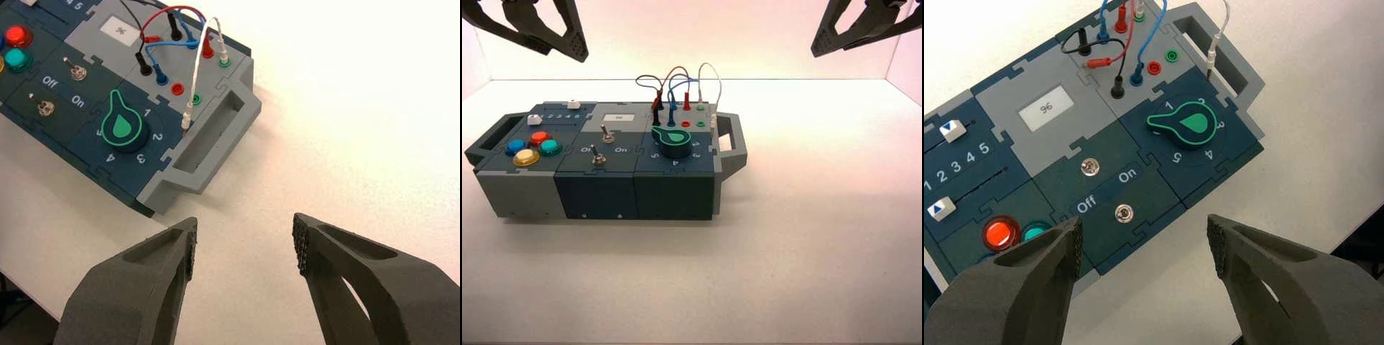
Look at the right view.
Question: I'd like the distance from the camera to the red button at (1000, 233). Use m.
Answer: Approx. 0.259 meters

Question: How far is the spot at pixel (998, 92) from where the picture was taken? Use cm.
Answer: Approx. 29.0 centimeters

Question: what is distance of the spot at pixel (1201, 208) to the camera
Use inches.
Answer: Approx. 15.3 inches

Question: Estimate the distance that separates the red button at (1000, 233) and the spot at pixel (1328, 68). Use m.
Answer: Approx. 0.464 meters

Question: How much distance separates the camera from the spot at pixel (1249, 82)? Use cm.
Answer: Approx. 33.1 centimeters

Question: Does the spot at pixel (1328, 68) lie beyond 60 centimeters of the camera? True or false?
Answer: False

